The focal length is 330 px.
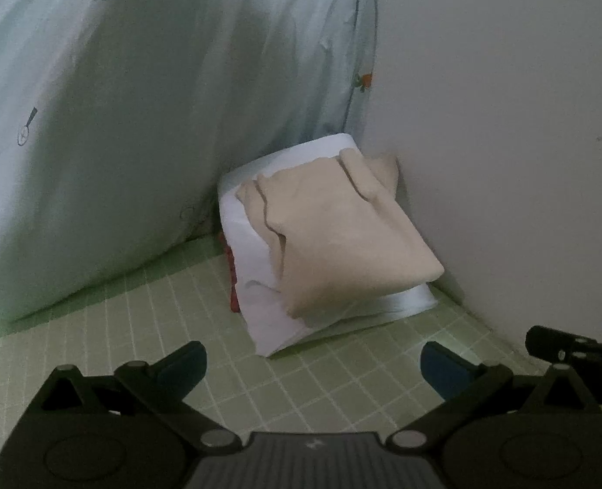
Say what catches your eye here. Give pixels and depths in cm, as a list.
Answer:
- green grid-patterned sheet (349, 390): 34.4 cm
- folded beige garment (336, 234): 42.9 cm
- plain wall (510, 125): 30.1 cm
- folded white garment (270, 312): 37.9 cm

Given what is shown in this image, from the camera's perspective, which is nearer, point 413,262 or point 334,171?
point 413,262

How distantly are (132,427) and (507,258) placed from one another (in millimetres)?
429

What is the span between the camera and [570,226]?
0.873 ft

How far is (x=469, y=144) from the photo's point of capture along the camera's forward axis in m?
0.364

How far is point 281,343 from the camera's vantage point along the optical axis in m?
0.370

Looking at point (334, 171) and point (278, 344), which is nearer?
point (278, 344)

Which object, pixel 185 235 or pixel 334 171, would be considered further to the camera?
pixel 185 235

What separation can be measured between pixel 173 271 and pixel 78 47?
1.330ft

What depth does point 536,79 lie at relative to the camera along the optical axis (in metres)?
0.247

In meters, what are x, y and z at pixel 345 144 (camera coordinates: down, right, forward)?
(-0.168, 0.073, 0.524)

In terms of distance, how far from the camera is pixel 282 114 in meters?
0.508

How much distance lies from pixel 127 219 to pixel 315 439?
1.540 ft

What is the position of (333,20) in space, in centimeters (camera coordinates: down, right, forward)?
(-34.7, 4.6, 41.4)

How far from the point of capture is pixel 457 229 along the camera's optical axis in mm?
424

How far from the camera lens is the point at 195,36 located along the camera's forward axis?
36.2 cm

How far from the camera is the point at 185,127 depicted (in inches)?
16.88

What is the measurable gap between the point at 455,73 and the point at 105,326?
2.028 feet
